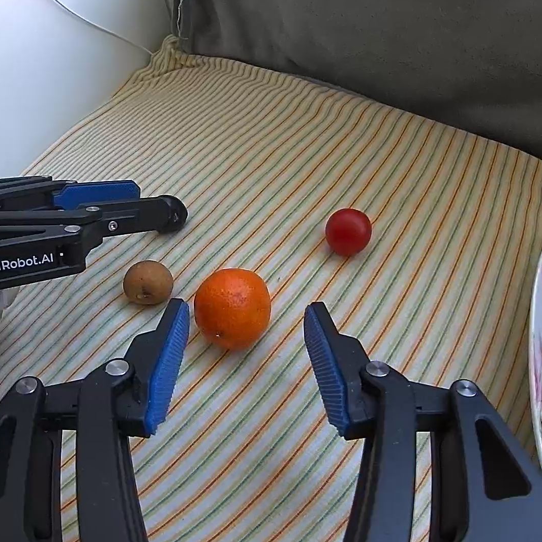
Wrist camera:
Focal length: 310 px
How much jaw opening does the red cherry tomato require? Tell me briefly. Answer: Width-wise, the red cherry tomato comes in at 2.6 cm.
Tell which is farther away: the small orange or the brown kiwi. Use a full sentence. Answer: Checking the small orange against the brown kiwi, the farther from the camera turns out to be the brown kiwi.
need distance the small orange seen at (232, 307) to the red cherry tomato seen at (348, 231)
Use a full sentence. Answer: A string stretched from the small orange to the red cherry tomato would measure 7.2 cm.
